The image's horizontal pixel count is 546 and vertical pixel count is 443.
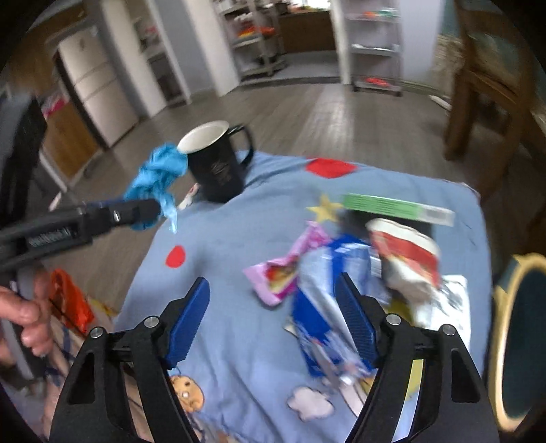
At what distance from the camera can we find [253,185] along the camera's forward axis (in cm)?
34.9

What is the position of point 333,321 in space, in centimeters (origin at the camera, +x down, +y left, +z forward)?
(8.2, -5.1, 16.0)

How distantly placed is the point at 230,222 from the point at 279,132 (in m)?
0.77

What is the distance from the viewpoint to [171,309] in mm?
81

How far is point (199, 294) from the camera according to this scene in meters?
0.10

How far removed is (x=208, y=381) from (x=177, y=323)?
0.557 feet

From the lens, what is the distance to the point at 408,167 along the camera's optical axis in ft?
2.05

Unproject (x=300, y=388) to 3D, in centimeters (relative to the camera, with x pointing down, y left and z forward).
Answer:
(16.4, -2.7, 16.3)

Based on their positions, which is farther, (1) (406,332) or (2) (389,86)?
(2) (389,86)

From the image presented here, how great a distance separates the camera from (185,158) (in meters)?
0.16

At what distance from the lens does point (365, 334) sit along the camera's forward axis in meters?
0.07

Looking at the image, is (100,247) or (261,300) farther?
(100,247)

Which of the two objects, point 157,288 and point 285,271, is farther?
point 157,288

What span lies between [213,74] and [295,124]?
122.3 centimetres

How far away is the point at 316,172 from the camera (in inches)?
13.00

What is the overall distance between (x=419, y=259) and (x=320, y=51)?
3532mm

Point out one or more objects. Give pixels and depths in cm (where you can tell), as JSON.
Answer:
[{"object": "orange bag", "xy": [68, 299]}, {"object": "black mug", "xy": [215, 163], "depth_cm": 28.2}, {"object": "green box", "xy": [395, 205], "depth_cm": 19.9}, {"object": "pink wrapper", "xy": [286, 269], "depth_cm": 22.6}]

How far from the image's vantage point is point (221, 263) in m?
0.27
